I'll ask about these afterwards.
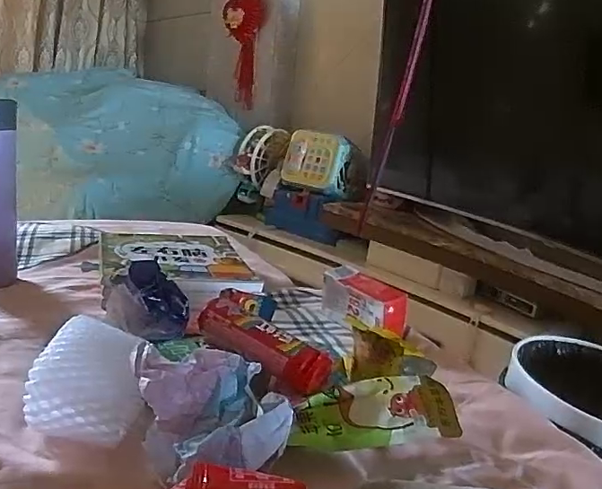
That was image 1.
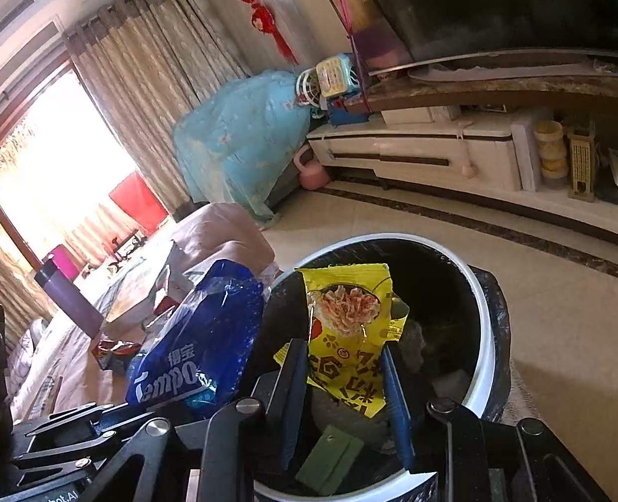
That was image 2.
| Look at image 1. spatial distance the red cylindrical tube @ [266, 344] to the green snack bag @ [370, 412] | 80 millimeters |
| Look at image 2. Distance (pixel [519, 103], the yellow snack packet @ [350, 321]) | 818 millimeters |
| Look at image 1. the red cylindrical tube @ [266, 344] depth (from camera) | 358 millimeters |
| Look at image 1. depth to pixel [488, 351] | 1290 millimeters |
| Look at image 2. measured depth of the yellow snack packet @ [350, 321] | 121 millimeters |
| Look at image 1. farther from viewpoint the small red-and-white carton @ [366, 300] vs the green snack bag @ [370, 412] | The small red-and-white carton |
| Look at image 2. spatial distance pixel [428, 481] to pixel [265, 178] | 1609 millimeters |
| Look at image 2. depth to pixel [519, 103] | 597 millimeters |
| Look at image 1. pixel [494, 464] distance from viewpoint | 338 millimeters |
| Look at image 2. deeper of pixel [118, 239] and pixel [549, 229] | Pixel [118, 239] |
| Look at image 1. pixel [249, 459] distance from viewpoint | 256 millimeters |
